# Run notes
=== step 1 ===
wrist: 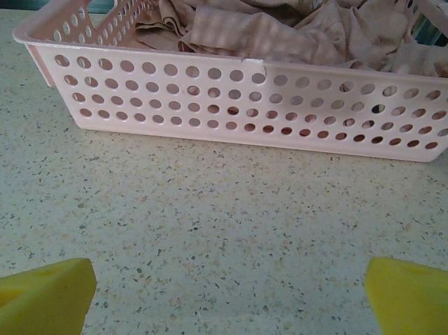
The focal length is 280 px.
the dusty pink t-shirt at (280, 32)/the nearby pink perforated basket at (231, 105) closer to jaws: the nearby pink perforated basket
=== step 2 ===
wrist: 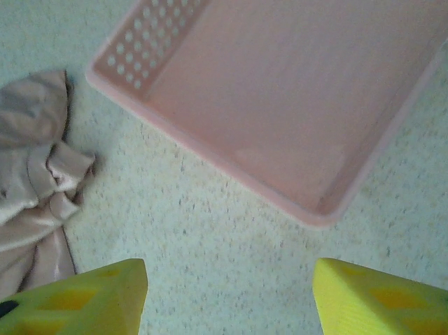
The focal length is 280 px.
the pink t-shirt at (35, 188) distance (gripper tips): 27 centimetres
